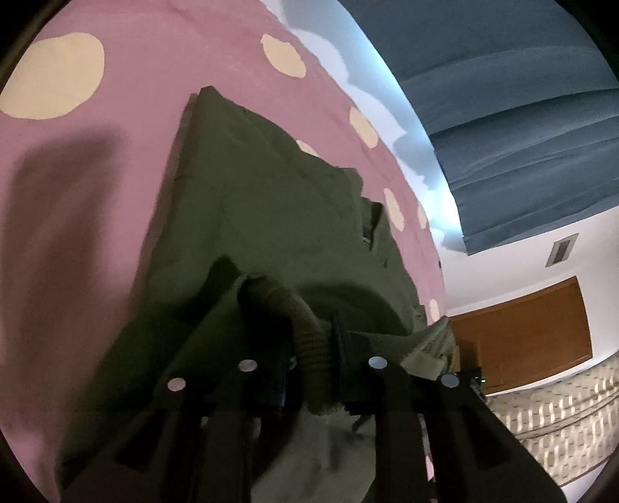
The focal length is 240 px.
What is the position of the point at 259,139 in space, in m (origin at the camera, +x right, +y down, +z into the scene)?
(-0.039, -0.087, 0.156)

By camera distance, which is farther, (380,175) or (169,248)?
(380,175)

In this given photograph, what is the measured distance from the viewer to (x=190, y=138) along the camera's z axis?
0.116 meters

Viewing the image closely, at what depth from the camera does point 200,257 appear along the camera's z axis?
10.7cm

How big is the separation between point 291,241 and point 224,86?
0.150 m

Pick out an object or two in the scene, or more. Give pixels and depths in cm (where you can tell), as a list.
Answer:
- wooden door [522, 329]
- blue curtain [503, 115]
- olive green garment [270, 216]: 15.3 cm

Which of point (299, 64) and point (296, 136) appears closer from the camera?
point (296, 136)

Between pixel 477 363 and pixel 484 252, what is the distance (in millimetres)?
1082

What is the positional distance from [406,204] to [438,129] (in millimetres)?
315

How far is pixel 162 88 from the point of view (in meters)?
0.102

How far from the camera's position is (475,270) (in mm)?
1371

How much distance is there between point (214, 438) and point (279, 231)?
0.427 feet

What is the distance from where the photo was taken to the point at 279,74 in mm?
235

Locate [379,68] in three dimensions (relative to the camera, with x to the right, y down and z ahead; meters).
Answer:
(0.198, -0.558, 0.508)

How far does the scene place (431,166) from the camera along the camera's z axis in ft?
2.618

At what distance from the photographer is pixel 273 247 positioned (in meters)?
0.150

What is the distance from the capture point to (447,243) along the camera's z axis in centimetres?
119.2

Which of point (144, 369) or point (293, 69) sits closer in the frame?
point (144, 369)
